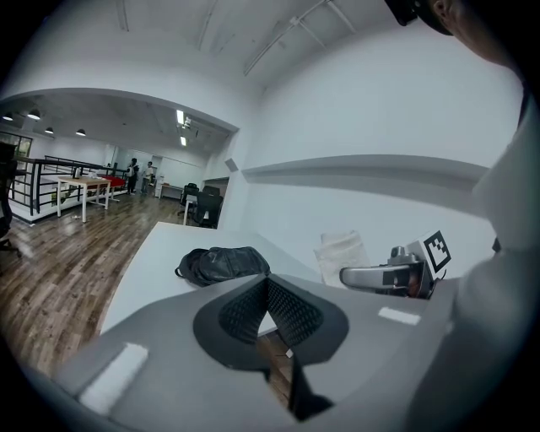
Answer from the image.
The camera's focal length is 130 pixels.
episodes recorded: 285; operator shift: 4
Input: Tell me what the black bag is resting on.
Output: a white table
Input: Measure the straight-line distance from the backpack located at 221,264 to the spot at 264,162. Use m.
Output: Best guess: 1.11 m.
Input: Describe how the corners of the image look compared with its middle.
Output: dark, from the fisheye lens
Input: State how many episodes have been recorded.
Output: 285 episodes
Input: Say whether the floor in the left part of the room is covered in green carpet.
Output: No, it has wood-look flooring.
